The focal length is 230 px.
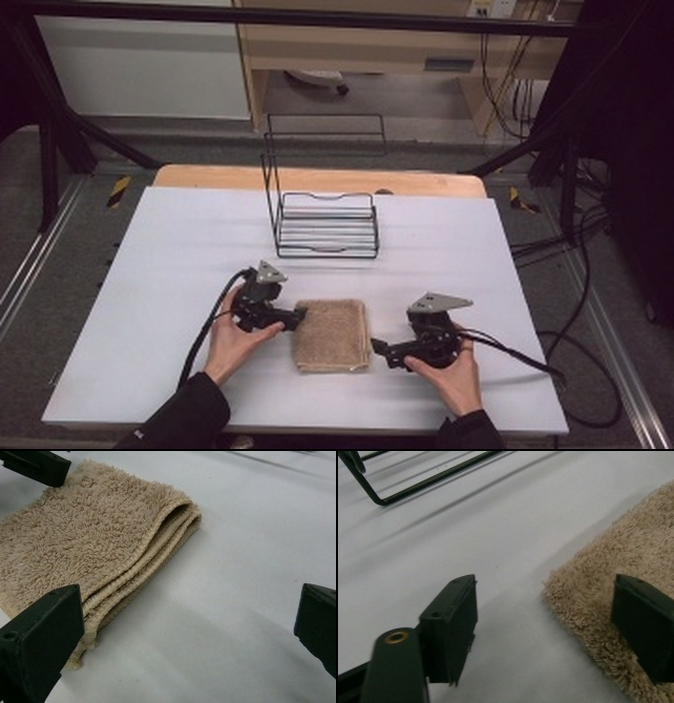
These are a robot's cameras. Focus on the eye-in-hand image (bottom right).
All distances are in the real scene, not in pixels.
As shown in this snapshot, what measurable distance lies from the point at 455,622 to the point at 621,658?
0.084m

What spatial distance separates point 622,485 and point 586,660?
0.135 metres

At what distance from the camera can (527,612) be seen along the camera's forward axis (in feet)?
0.411

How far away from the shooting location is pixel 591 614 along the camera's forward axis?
4.60 inches

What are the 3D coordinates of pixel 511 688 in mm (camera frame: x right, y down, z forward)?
(3, 54, 109)

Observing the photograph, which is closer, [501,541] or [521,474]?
[501,541]

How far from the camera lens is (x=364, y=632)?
4.73 inches

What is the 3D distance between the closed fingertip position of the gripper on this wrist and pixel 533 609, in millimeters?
17

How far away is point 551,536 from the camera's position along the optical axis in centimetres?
14.7

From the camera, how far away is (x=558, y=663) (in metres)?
0.114

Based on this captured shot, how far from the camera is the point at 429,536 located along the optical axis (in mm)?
146

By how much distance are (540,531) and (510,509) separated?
2.6cm

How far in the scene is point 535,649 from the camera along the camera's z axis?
0.384 ft

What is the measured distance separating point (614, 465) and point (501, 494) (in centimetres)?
9.9

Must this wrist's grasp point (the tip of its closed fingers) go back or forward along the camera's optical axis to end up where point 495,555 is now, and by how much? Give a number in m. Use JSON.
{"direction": "forward", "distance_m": 0.028}

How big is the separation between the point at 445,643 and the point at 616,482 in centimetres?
17.2

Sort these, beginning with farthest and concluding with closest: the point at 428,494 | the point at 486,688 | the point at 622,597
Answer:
1. the point at 428,494
2. the point at 486,688
3. the point at 622,597

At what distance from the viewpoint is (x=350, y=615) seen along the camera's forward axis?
0.124 meters

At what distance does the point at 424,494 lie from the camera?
0.160 metres

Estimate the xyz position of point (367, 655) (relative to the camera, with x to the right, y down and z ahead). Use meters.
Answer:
(-0.067, 0.038, 0.115)

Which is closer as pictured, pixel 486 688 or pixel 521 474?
pixel 486 688

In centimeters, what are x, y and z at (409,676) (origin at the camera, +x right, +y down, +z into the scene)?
(-2.2, 2.2, 5.3)

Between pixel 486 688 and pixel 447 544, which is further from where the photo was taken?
pixel 447 544

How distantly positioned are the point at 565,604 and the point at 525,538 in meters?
0.051

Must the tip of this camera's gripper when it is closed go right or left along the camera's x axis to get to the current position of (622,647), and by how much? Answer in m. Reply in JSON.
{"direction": "right", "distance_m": 0.041}

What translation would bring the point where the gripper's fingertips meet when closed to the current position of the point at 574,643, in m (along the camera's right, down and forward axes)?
(0.019, 0.028, 0.006)

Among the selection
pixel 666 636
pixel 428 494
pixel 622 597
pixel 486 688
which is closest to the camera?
pixel 666 636
